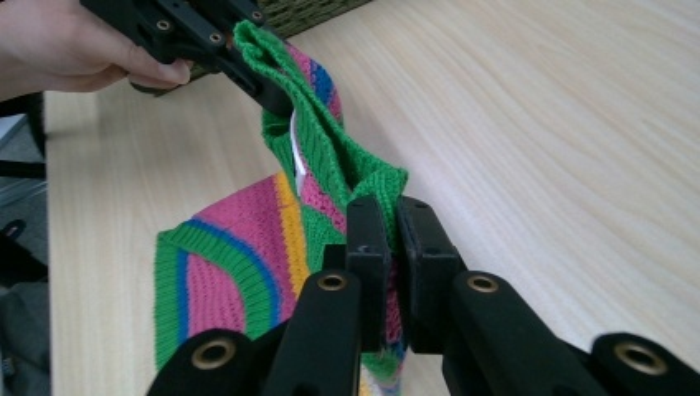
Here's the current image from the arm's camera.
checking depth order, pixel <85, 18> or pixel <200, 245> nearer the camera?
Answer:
pixel <85, 18>
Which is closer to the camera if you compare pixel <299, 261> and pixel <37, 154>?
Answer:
pixel <299, 261>
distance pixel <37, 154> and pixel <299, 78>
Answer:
1587 mm
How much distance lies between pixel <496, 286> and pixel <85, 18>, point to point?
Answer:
235 mm
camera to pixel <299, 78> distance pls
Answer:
168 mm
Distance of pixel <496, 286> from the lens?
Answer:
69 mm
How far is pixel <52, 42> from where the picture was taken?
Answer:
194 mm
